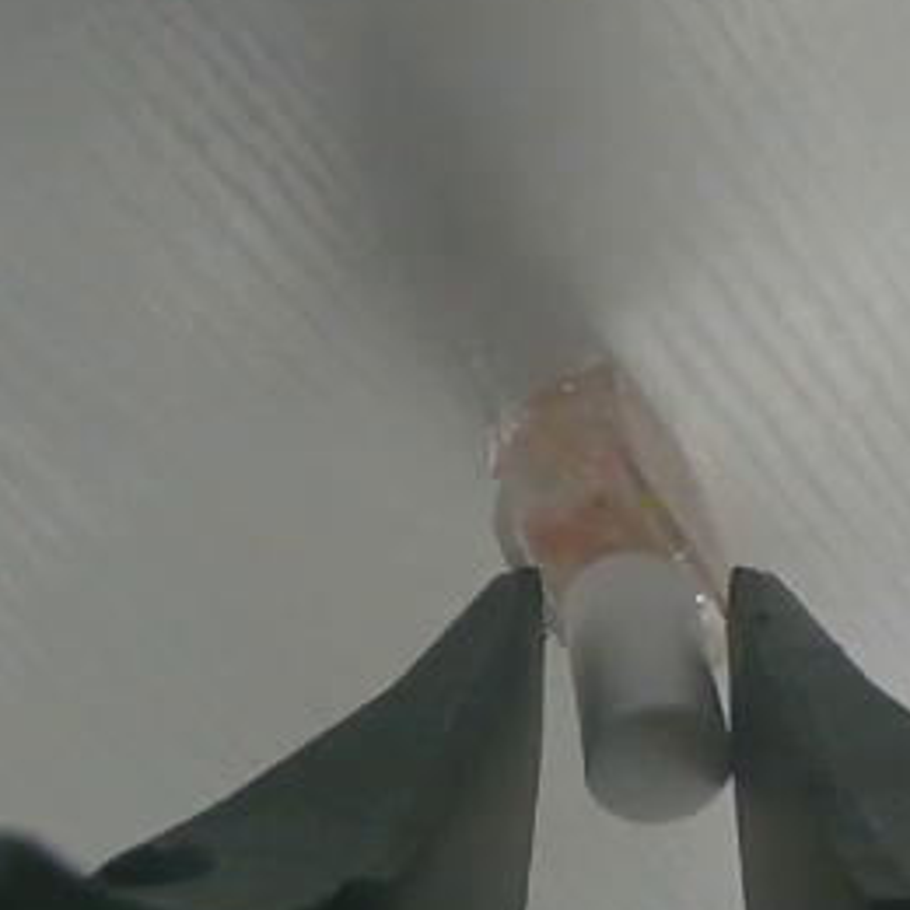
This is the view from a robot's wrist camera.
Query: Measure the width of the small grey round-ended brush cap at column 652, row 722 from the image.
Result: 0.013 meters
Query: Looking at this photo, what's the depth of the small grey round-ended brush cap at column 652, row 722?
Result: 0.129 meters
